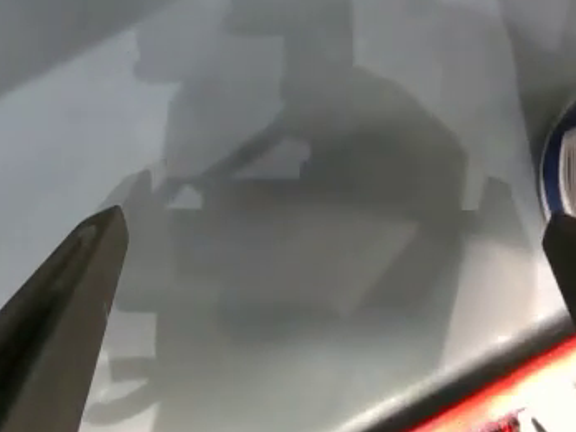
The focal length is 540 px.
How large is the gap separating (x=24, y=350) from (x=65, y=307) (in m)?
0.011

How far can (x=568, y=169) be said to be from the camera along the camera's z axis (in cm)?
15.1

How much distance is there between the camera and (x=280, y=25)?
17.3 centimetres

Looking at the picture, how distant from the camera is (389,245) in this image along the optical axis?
0.543ft

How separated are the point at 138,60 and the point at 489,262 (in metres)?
0.125

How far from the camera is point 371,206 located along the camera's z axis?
167mm

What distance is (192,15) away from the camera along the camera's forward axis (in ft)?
0.570

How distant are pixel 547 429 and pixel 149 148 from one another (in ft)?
3.068

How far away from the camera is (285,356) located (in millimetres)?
163

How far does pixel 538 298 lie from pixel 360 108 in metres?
0.080

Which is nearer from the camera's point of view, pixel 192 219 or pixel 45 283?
pixel 45 283

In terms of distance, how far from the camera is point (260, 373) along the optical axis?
16.2 centimetres

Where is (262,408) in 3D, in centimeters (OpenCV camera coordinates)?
(-0.8, 5.8, 16.1)

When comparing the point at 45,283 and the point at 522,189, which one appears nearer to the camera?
the point at 45,283

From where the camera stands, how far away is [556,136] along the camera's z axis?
160 millimetres

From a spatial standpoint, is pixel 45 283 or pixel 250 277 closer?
pixel 45 283

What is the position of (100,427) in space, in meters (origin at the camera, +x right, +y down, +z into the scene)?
(-0.057, 0.064, 0.162)

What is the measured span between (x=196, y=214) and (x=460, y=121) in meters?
0.087

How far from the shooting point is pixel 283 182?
0.169 metres

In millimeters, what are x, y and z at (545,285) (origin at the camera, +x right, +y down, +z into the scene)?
(79, 21, 163)

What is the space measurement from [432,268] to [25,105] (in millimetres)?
136
